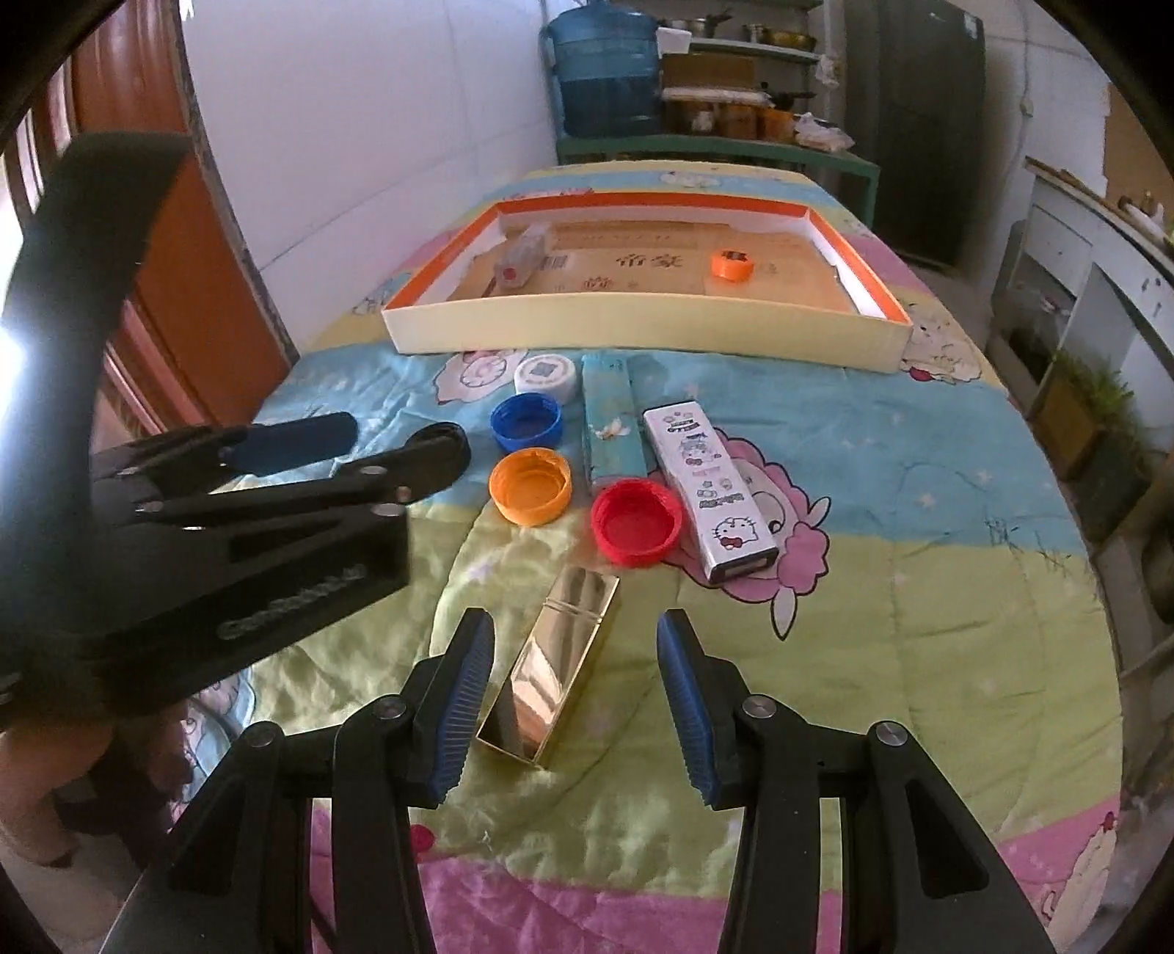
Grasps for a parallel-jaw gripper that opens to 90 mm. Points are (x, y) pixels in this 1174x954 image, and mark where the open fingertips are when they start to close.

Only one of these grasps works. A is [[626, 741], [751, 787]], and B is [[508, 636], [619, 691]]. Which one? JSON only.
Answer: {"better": "B", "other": "misses"}

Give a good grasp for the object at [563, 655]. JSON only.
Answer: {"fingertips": [[498, 644], [622, 694]]}

